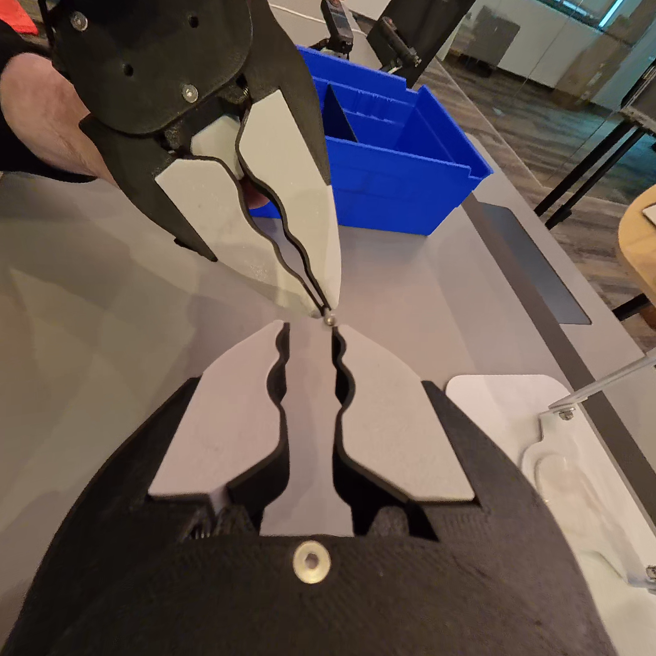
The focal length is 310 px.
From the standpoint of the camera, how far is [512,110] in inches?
163.73

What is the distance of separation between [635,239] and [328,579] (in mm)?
276

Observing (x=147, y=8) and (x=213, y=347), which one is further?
(x=213, y=347)

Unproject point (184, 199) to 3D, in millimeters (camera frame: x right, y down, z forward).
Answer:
(-62, -54, 132)

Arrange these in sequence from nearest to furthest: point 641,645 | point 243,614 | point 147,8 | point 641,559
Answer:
point 243,614, point 147,8, point 641,645, point 641,559

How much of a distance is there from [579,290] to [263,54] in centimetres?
56.3

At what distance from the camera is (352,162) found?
0.320 metres

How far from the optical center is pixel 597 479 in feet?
0.976

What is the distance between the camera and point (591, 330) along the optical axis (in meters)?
0.451

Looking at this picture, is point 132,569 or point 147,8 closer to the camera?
point 132,569

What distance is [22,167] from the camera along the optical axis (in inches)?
8.82

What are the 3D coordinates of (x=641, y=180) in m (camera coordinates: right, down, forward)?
(3.820, -1.780, 4.163)

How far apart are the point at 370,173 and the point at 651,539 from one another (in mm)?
426

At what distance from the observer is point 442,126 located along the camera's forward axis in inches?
17.29

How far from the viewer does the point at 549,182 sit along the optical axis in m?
3.105

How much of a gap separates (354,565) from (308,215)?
0.418 ft

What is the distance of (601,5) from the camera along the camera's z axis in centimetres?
446.1

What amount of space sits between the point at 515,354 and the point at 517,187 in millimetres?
3042

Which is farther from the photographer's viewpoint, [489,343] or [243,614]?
[489,343]

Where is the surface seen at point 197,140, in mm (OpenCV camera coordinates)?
(-60, -84, 142)

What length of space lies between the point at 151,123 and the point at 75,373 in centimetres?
17.4

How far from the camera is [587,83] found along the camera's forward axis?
4886 mm

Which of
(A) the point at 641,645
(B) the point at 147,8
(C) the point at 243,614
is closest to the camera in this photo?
(C) the point at 243,614
